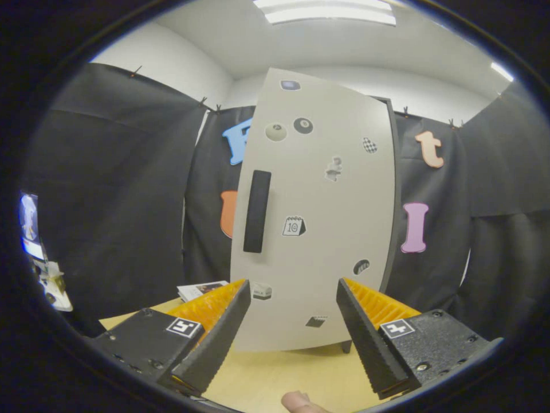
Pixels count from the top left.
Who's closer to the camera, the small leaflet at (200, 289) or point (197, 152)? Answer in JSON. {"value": "small leaflet at (200, 289)"}
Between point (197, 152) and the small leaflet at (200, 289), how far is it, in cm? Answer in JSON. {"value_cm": 98.4}
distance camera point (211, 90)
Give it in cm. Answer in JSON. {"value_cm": 180.1}
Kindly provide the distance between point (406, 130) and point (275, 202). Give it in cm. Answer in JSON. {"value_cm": 110.4}
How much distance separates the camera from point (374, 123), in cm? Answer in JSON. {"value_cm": 36.9}
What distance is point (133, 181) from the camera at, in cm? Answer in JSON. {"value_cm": 81.3}
